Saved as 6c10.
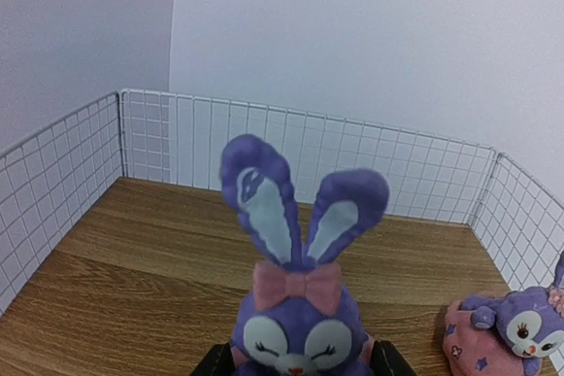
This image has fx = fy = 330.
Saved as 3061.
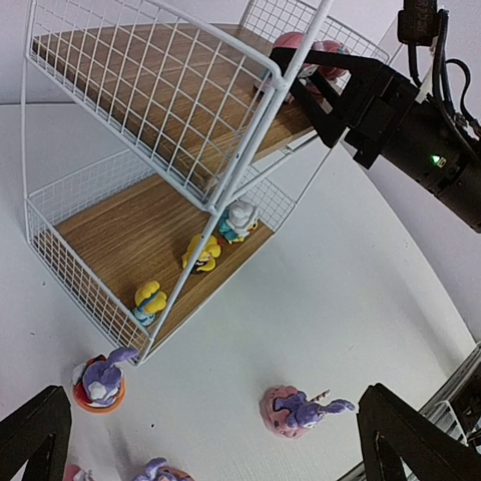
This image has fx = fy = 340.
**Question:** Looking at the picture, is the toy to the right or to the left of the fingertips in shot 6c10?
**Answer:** Right.

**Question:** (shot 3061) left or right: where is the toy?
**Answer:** Left.

